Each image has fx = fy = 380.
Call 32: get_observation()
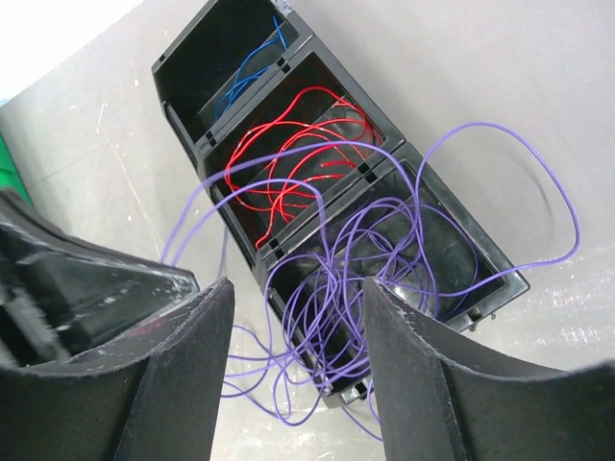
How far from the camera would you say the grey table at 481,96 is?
12.4 inches

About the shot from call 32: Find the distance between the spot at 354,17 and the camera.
14.8 inches

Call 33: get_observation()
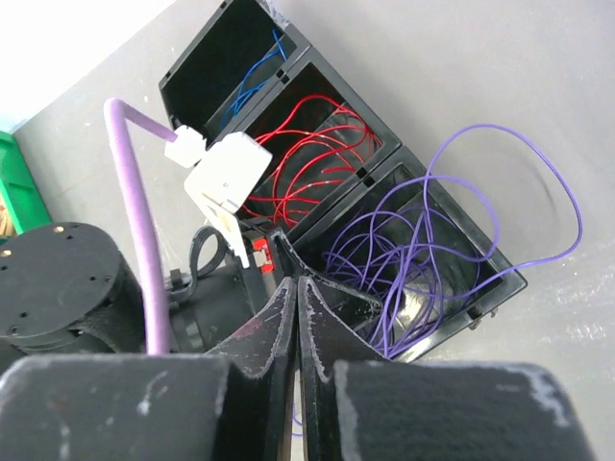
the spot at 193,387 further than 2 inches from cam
No

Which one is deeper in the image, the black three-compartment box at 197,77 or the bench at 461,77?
The black three-compartment box

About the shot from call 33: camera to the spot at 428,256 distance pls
12.5 inches

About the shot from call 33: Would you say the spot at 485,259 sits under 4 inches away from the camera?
No

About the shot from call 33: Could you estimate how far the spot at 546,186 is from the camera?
11.3 inches

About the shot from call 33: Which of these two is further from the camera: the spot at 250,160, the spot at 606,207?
The spot at 606,207

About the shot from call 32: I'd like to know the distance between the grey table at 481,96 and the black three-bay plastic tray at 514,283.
6.9 inches

